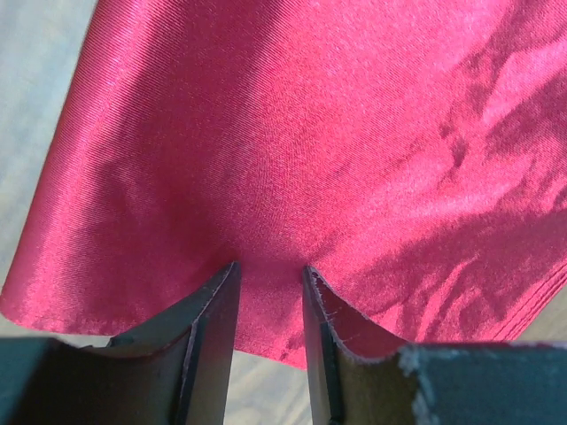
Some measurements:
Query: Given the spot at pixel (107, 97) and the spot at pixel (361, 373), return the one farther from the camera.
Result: spot at pixel (107, 97)
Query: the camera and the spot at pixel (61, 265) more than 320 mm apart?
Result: No
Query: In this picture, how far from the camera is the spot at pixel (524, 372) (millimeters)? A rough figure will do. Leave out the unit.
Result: 32
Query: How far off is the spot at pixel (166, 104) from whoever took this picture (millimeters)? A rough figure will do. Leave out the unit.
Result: 119
